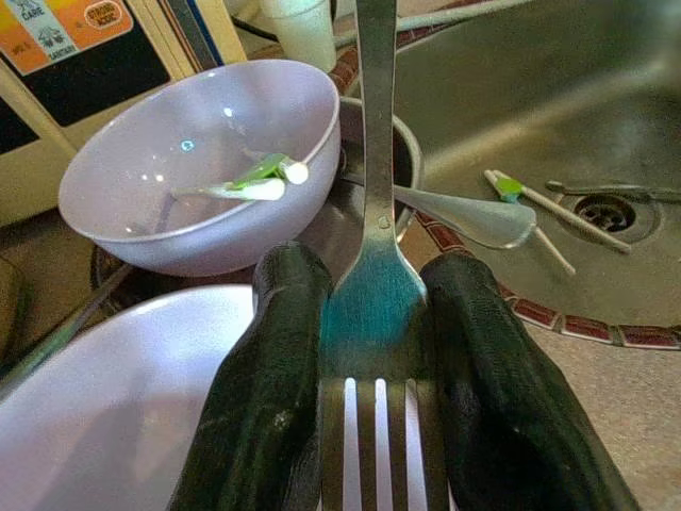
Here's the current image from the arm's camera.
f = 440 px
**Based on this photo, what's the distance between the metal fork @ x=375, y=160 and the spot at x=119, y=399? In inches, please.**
5.2 inches

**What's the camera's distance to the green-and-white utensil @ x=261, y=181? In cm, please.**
15.1 centimetres

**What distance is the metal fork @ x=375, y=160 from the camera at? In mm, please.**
96 millimetres

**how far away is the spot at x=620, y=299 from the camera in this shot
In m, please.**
0.351 metres

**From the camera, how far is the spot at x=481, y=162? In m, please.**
0.467 metres

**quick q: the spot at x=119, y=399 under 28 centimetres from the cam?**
yes

